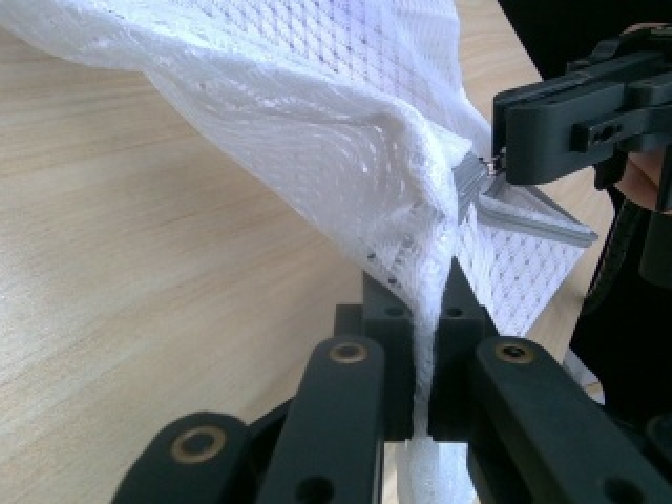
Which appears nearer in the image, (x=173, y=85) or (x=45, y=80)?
(x=173, y=85)

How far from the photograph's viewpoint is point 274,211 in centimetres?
17.8

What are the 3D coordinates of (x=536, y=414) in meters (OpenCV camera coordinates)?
(0.025, 0.020, 0.056)

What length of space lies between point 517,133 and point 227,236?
3.93 inches

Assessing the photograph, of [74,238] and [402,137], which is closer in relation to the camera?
[402,137]

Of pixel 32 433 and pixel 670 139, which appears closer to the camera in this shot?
pixel 32 433

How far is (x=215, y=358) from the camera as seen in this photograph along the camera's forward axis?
0.14m

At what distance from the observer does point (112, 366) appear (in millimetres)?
121

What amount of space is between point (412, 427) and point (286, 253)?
0.337 feet

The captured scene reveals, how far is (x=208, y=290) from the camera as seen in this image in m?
0.15

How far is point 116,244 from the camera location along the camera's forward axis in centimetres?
13.3

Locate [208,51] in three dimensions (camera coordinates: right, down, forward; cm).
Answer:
(-2.6, -4.2, 9.6)

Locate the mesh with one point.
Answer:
[379, 158]

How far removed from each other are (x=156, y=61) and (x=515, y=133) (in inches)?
3.88

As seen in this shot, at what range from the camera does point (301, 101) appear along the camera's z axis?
9.8cm

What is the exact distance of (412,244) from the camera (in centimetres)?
8.9

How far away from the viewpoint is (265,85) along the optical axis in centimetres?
9.8

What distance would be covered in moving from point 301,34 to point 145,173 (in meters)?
0.08
